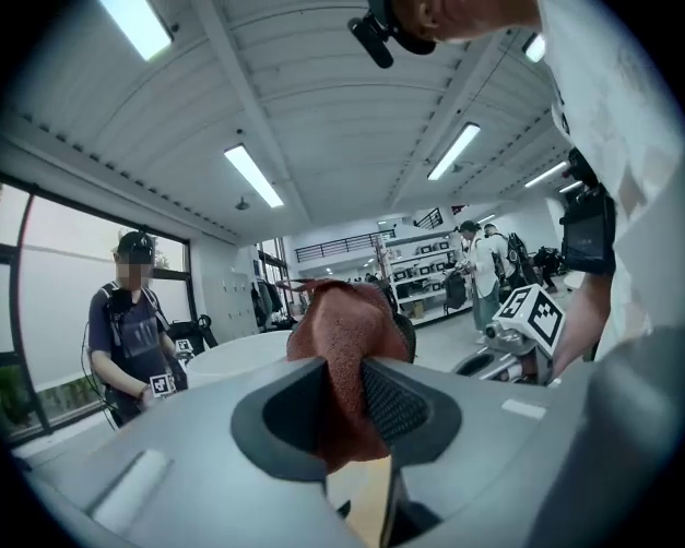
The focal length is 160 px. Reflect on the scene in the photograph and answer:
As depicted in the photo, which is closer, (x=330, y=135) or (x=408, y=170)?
(x=330, y=135)

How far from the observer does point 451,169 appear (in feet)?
6.820

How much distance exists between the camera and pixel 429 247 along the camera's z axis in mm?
3211

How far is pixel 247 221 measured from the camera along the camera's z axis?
120.60 inches

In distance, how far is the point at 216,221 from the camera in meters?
2.657

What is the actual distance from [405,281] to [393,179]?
1.938 metres

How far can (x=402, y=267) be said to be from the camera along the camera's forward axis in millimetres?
3241

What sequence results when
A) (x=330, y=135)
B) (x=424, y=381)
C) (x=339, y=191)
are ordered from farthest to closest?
(x=339, y=191)
(x=330, y=135)
(x=424, y=381)

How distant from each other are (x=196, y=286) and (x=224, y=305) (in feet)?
2.363

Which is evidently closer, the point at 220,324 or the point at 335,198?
the point at 220,324

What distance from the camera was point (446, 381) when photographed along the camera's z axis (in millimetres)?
60

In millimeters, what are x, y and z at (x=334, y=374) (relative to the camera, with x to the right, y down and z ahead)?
(-5, 62, 92)

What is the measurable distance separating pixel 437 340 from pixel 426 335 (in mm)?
312

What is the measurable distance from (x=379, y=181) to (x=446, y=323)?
2.959 metres

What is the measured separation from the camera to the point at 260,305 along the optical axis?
3621 mm

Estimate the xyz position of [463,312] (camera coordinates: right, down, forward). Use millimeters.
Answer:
(2611, 829, 3051)

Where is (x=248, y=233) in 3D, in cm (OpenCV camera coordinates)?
(-225.1, -99.1, 359.4)

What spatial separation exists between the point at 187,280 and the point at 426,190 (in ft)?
16.643

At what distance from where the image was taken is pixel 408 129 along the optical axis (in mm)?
1602

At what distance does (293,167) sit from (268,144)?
672 millimetres

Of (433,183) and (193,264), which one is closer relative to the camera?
(193,264)

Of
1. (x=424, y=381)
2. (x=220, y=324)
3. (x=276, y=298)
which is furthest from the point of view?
(x=276, y=298)

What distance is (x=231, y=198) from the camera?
86.73 inches
